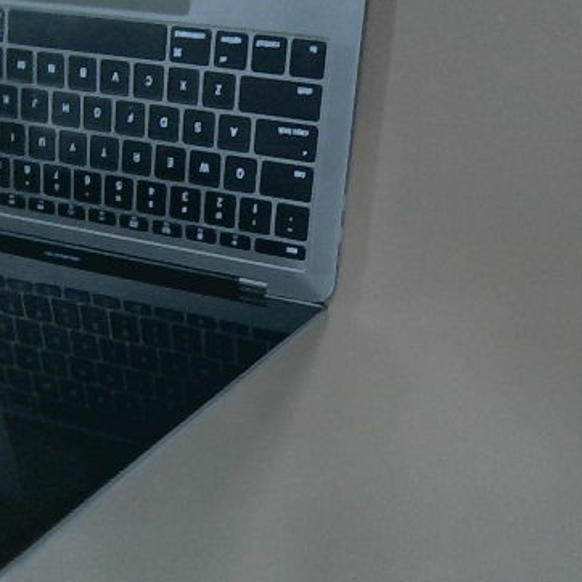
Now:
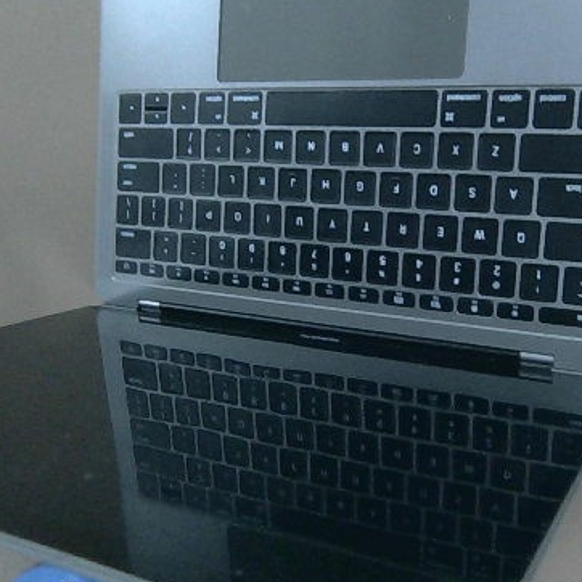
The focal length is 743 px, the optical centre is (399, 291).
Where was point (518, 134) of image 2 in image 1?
[238, 75]
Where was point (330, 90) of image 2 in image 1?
[69, 14]
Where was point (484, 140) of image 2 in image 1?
[208, 78]
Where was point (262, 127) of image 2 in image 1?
[5, 45]
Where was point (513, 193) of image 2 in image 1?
[234, 131]
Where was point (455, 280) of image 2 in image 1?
[183, 209]
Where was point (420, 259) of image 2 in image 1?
[152, 187]
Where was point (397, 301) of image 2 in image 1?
[132, 225]
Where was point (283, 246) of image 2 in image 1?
[28, 166]
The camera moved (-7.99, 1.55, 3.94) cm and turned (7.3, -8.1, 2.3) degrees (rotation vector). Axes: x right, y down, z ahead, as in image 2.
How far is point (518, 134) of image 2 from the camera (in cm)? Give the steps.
Match in image 1: (238, 75)
Lens distortion: small
With the camera's turn undone = (238, 75) rotated by (-7.3, 8.1, -2.3) degrees = (342, 182)
Shift in x = 342 - 518 = -176 px
Pixels from centre = 342 - 399 = -57 px
Depth = (focal length * move right - pixels from centre * move ahead) / shift = (743 * (-7.99) - (-57) * 3.94) / (-176) = (-5936.57 - (-224.58)) / (-176) = -5711.99 / (-176) = 32.5 cm
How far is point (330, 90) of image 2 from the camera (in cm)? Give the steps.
Match in image 1: (69, 14)
Lens distortion: small
With the camera's turn undone = (69, 14) rotated by (-7.3, 8.1, -2.3) degrees = (189, 139)
Shift in x = 189 - 330 = -141 px
Pixels from centre = 189 - 399 = -210 px
Depth = (focal length * move right - pixels from centre * move ahead) / shift = (743 * (-7.99) - (-210) * 3.94) / (-141) = (-5936.57 - (-827.4)) / (-141) = -5109.17 / (-141) = 36.2 cm
